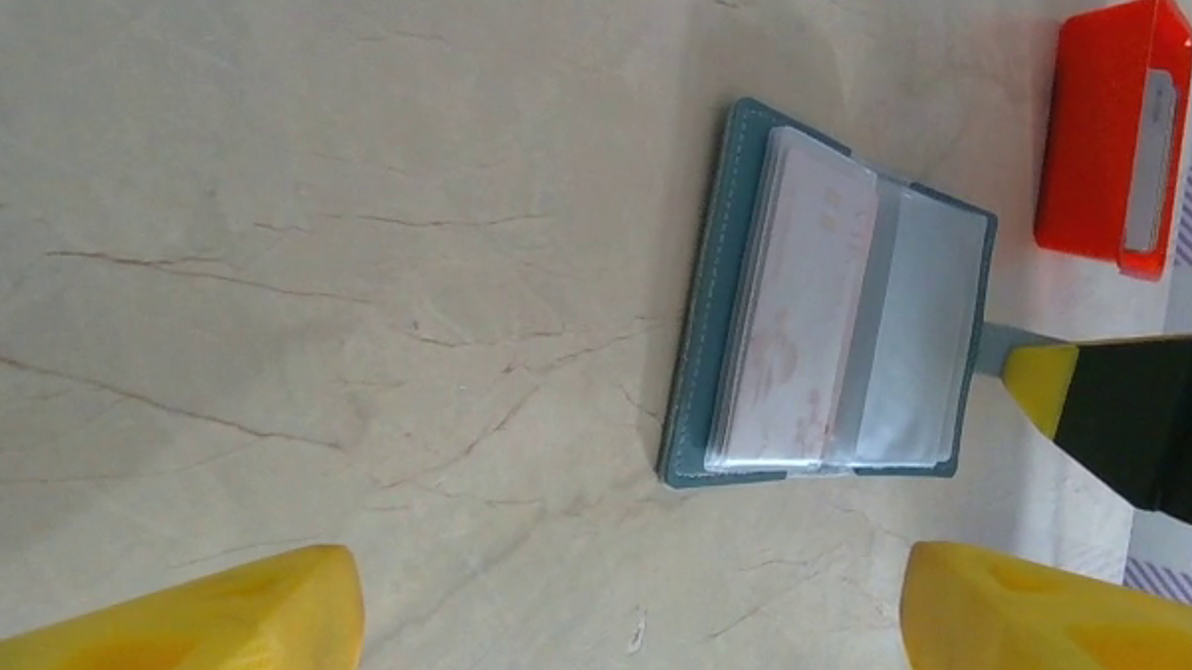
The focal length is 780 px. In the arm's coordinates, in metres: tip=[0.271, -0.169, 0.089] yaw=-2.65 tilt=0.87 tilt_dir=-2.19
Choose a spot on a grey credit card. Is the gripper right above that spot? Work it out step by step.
Grey credit card: pixel (1153, 167)
Where the gripper would land: (344, 457)
Offset right in the picture ~ 0.398 m
Offset up in the picture ~ 0.061 m
Picture right, in the arm's axes = (cos(yaw), sin(yaw)) = (cos(-2.65), sin(-2.65)) = (-0.882, -0.472)
Picture up, in the arm's axes = (-sin(yaw), cos(yaw)) = (0.472, -0.882)
Move = offset right * picture right + offset up * picture up = 0.398 * (-0.882, -0.472) + 0.061 * (0.472, -0.882) = (-0.322, -0.242) m
New position = tip + move = (0.271, -0.169) + (-0.322, -0.242) = (-0.051, -0.411) m
Length of the move = sqrt((-0.322)**2 + (-0.242)**2) = 0.403 m
Lined up (within 0.02 m)? 0.403 >= 0.02, so no
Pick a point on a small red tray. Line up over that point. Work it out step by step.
Small red tray: pixel (1107, 131)
Where the gripper would land: (344, 457)
Offset right in the picture ~ 0.351 m
Offset up in the picture ~ 0.077 m
Picture right, in the arm's axes = (cos(yaw), sin(yaw)) = (cos(-2.65), sin(-2.65)) = (-0.882, -0.472)
Picture up, in the arm's axes = (-sin(yaw), cos(yaw)) = (0.472, -0.882)
Move = offset right * picture right + offset up * picture up = 0.351 * (-0.882, -0.472) + 0.077 * (0.472, -0.882) = (-0.273, -0.234) m
New position = tip + move = (0.271, -0.169) + (-0.273, -0.234) = (-0.002, -0.403) m
Length of the move = sqrt((-0.273)**2 + (-0.234)**2) = 0.360 m
Lined up before the move (within 0.02 m)? 0.360 >= 0.02, so no
